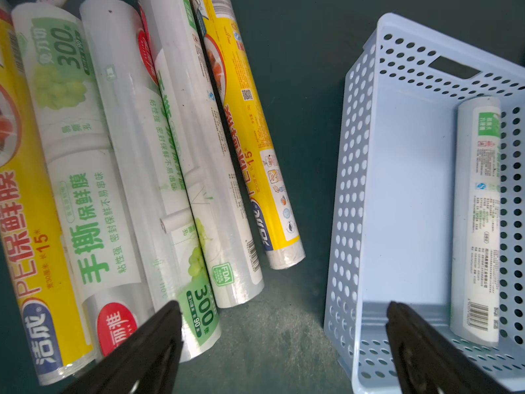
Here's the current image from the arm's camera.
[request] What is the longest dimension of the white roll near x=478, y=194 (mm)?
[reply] 296 mm.
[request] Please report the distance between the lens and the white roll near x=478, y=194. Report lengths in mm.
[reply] 284 mm.
